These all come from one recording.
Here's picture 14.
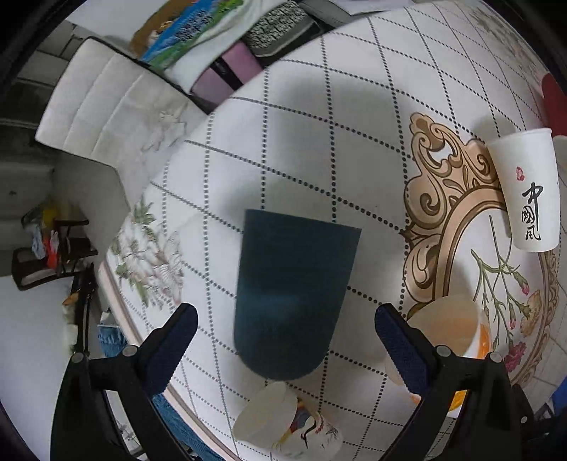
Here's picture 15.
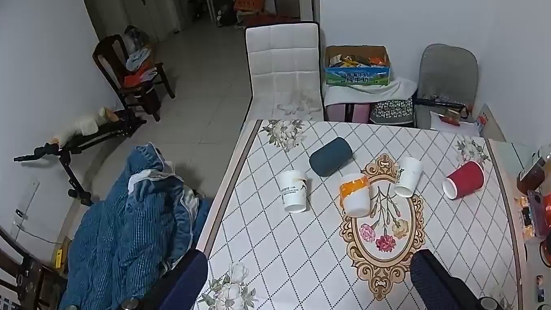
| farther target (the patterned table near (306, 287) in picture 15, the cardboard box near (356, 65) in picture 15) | The cardboard box. |
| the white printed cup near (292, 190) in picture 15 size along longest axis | 10.4 cm. |
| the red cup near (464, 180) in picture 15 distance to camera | 57.1 cm. |
